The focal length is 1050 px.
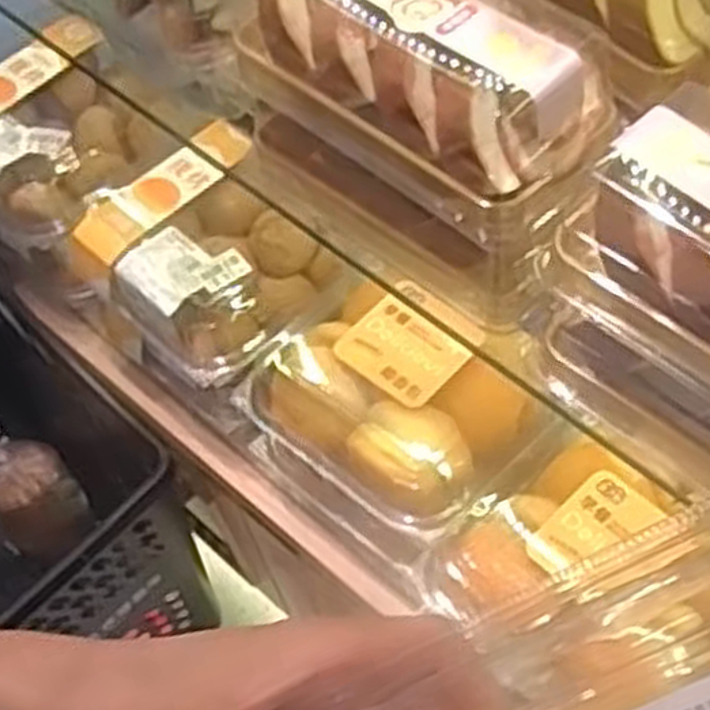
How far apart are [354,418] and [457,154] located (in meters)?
0.332

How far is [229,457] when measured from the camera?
99.1 centimetres

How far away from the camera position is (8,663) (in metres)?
0.283

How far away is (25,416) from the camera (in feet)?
4.632

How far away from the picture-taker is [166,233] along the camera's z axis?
0.907m

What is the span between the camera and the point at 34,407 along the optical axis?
1.408m

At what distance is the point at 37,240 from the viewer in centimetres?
99.9

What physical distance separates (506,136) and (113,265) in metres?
0.474

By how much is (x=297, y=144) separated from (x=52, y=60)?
490mm

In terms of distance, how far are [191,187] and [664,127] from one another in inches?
21.43

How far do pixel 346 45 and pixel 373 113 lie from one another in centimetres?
3.4

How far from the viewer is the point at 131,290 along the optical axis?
0.901 metres

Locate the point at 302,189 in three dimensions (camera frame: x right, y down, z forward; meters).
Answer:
(-0.030, -0.099, 0.664)

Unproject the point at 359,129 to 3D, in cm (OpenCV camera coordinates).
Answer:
(0.4, -11.5, 56.6)

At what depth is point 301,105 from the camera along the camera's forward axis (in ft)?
1.943

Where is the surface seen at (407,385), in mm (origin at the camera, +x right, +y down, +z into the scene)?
(41, 25, 799)

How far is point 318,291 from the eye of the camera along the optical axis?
2.959ft
